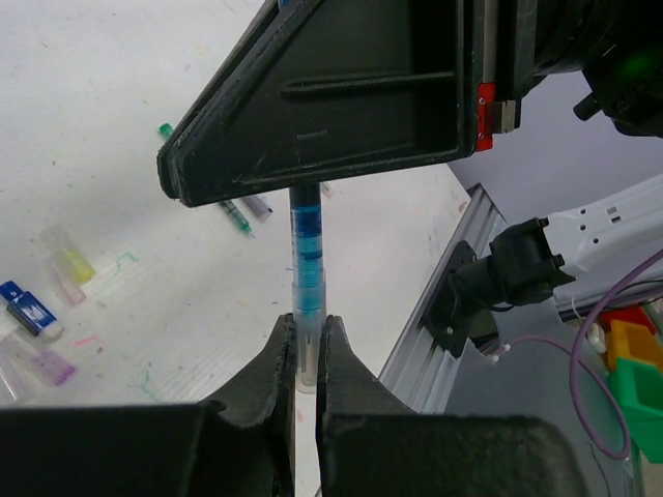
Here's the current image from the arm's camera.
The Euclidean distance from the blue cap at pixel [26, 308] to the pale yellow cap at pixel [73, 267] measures 4 centimetres.
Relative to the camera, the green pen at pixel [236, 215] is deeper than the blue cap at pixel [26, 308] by 14 centimetres.
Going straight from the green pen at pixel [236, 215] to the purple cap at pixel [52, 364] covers 18 centimetres.
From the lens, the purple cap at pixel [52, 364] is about 22 centimetres away.
